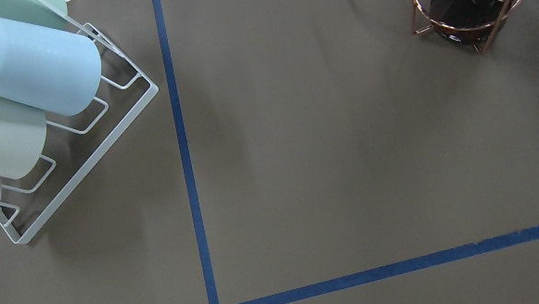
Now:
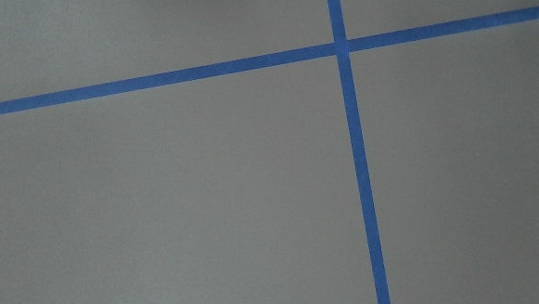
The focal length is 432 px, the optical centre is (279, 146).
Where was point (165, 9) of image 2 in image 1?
[86, 288]
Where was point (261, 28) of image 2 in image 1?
[154, 300]
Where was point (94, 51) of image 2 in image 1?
out of view
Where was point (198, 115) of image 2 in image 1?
out of view
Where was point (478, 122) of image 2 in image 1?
out of view
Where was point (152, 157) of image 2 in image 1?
out of view
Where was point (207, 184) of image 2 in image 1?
out of view
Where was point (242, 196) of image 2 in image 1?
out of view
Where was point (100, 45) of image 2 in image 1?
out of view
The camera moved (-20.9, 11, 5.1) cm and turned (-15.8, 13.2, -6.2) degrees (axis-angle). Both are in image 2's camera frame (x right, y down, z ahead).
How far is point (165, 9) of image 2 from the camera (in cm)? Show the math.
In image 1: (86, 288)
Lens distortion: small
With the camera's turn undone = (86, 288) rotated by (15.8, -13.2, 6.2) degrees = (-46, 146)
Parallax in x = -46 - 165 = -211 px
Pixels from centre = -46 - 279 = -325 px
Depth = (focal length × move right - pixels from centre × move ahead) / parallax = (432 × (-20.9) - (-325) × 5.1) / (-211) = (-9028.8 - (-1657.5)) / (-211) = -7371.3 / (-211) = 34.9 cm
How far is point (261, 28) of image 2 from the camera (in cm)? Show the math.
In image 1: (154, 300)
Lens distortion: small
With the camera's turn undone = (154, 300) rotated by (15.8, -13.2, 6.2) degrees = (36, 163)
Parallax in x = 36 - 261 = -225 px
Pixels from centre = 36 - 279 = -243 px
Depth = (focal length × move right - pixels from centre × move ahead) / parallax = (432 × (-20.9) - (-243) × 5.1) / (-225) = (-9028.8 - (-1239.3)) / (-225) = -7789.5 / (-225) = 34.6 cm
